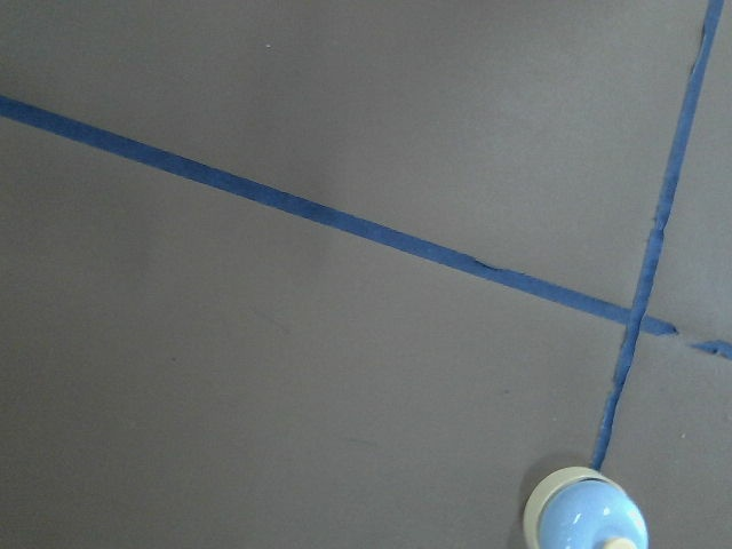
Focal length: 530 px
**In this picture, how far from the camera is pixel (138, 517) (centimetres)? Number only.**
27.5

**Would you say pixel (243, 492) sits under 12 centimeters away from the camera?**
no

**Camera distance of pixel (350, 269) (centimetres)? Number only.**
29.6

